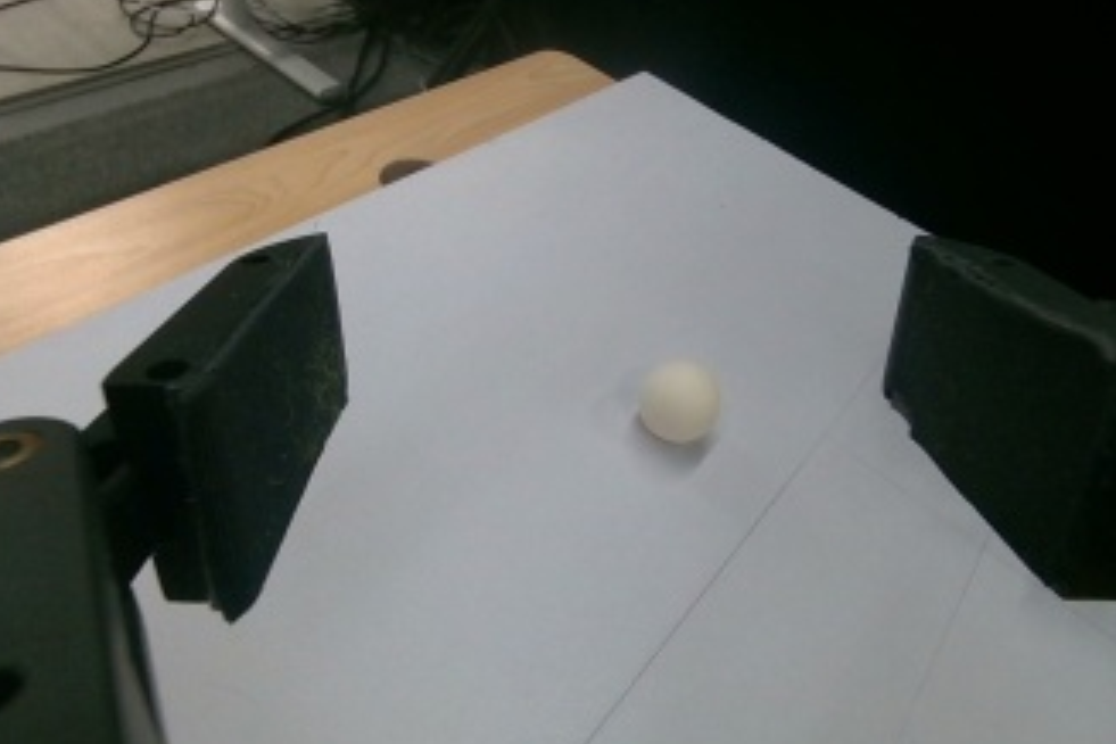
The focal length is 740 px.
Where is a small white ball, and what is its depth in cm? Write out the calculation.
Location: (680, 401)
Edges: (679, 360), (679, 441)
Size in pixels = 441 - 360 = 81 px
Real size ≈ 3.9 cm
Distance from the camera = focal length × real size / size in pixels = 740 × 3.9 / 81 = 35.6 cm
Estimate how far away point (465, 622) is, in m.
0.290
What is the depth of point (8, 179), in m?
1.402
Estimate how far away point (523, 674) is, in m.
0.281
